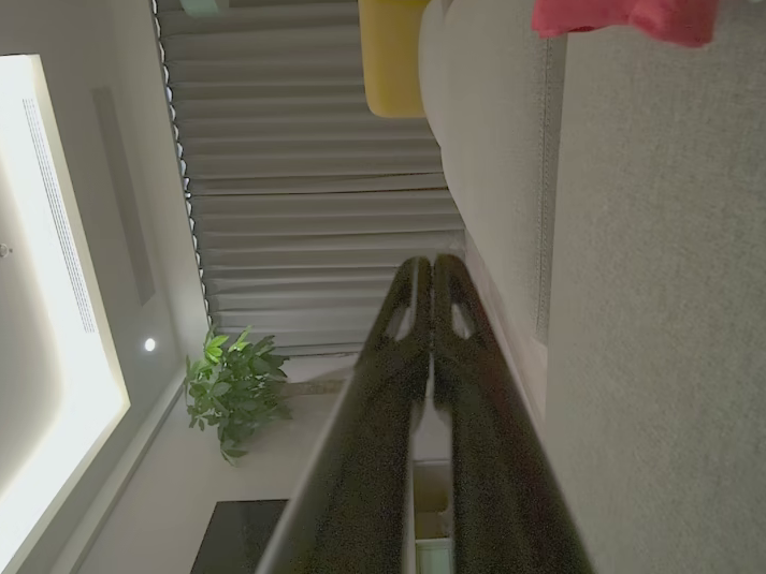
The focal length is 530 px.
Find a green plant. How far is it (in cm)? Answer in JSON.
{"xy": [233, 384], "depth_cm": 337.3}
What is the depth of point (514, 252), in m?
0.669
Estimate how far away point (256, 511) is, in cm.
289.2
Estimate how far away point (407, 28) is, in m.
2.687
